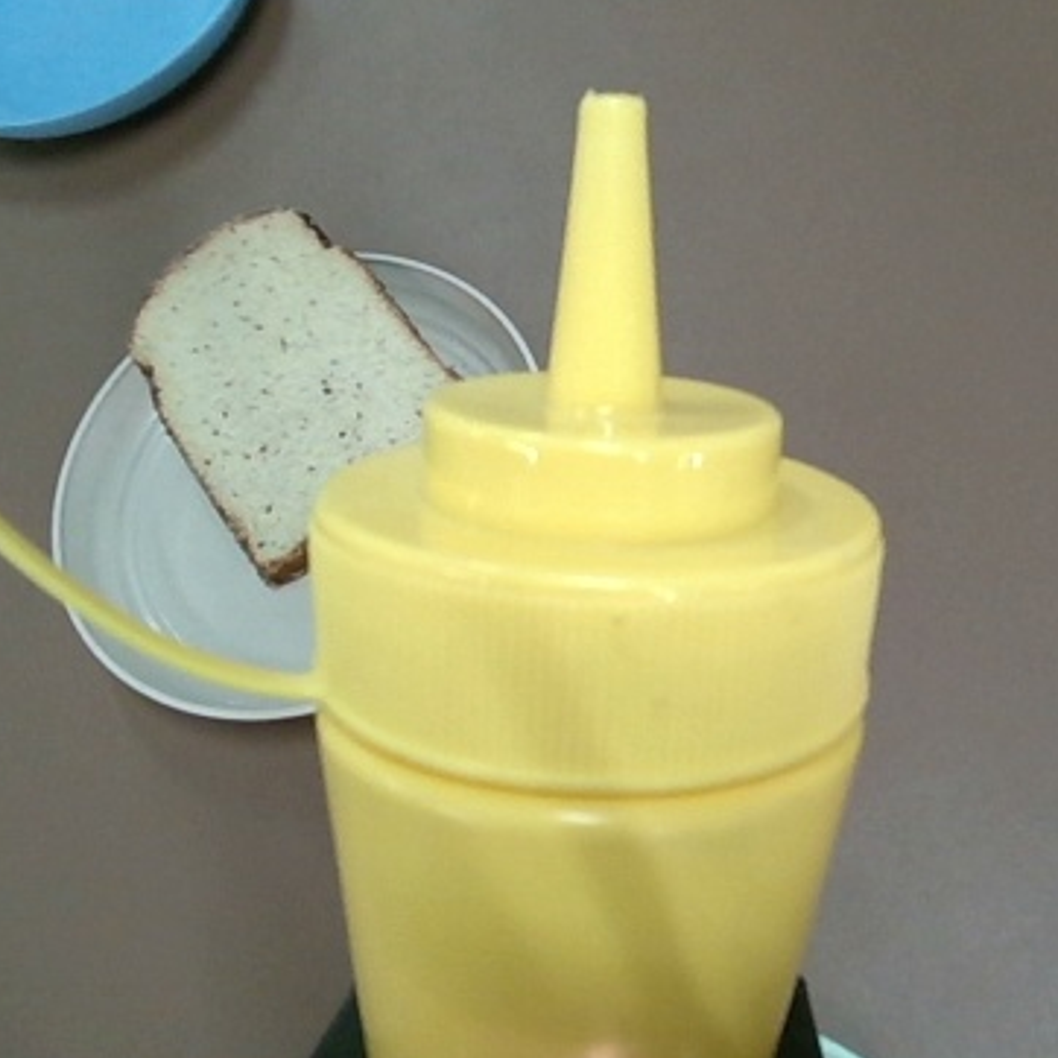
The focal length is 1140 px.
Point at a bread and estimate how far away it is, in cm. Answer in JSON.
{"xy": [287, 372], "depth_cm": 44.0}
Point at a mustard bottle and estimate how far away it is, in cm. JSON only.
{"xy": [600, 609], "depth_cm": 9.2}
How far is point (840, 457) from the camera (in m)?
0.424
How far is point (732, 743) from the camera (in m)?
0.098
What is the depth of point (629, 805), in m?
0.099
